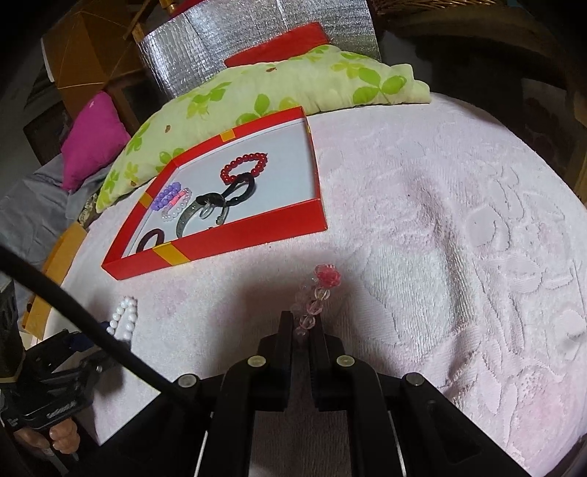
Q: What is the depth value of pixel 156,347? Tell me briefly.
A: 14.5 centimeters or so.
Q: Need depth of pixel 227,104 from the camera. Answer in a sentence.
A: Pixel 227,104 sits about 34.8 centimeters away.
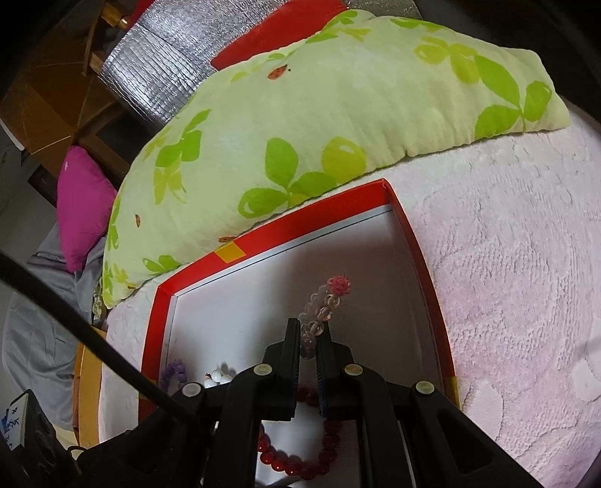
Q: What is the depth value of pixel 348,219? Tell me briefly.
A: 15.9 centimeters or so.
Q: Need depth of pixel 309,120 from the camera. Answer in a sentence.
A: Pixel 309,120 sits about 15.0 centimeters away.
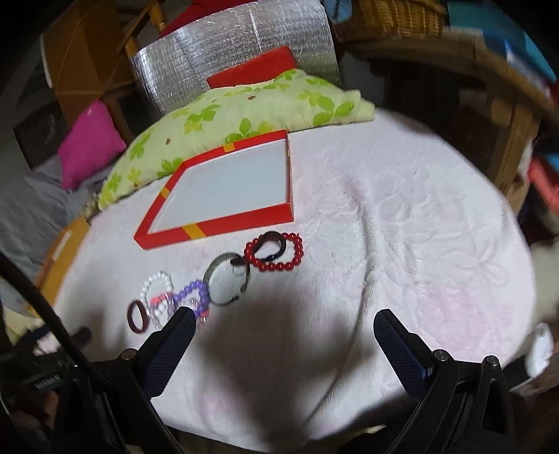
Q: What is the depth value of pixel 118,202? Tell me briefly.
A: 54.2 centimeters or so.
Q: Need depth of pixel 432,261 from the camera. Answer in a sentence.
A: Pixel 432,261 sits about 19.9 centimeters away.
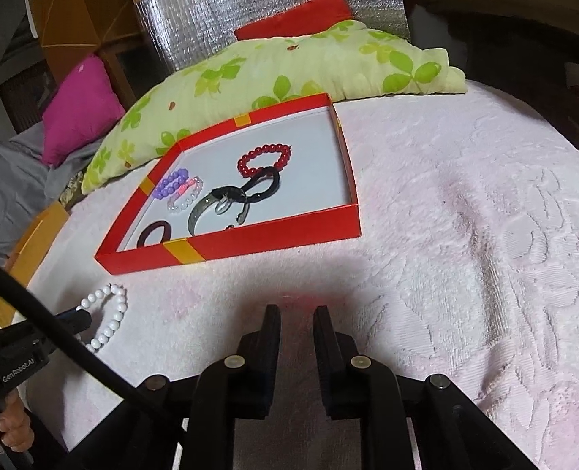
Q: What is the depth value of pixel 389,183? Tell me briefly.
A: 21.5 centimeters or so.
Q: Need depth of pixel 469,296 from the camera. Answer in a sentence.
A: Pixel 469,296 sits about 12.4 centimeters away.
